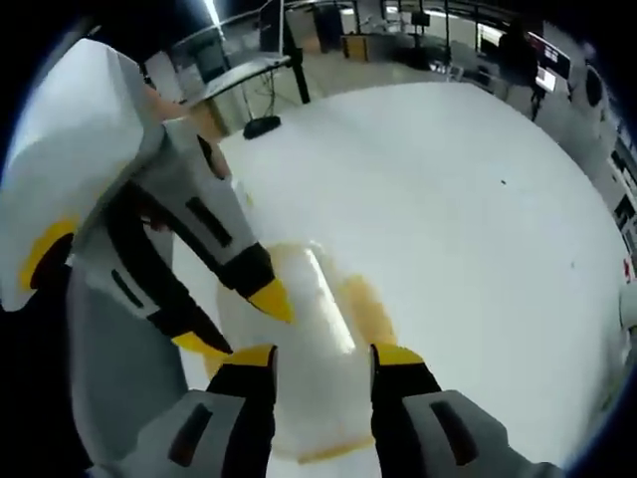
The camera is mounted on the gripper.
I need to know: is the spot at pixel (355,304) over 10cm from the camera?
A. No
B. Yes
B
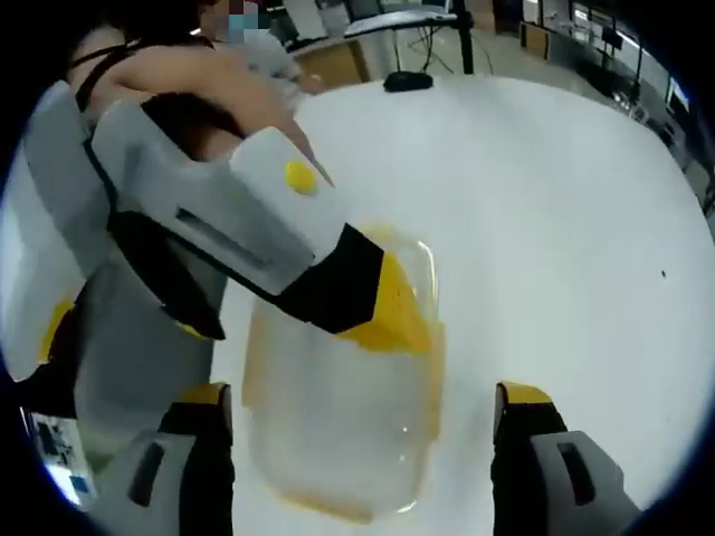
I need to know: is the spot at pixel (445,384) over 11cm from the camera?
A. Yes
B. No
A
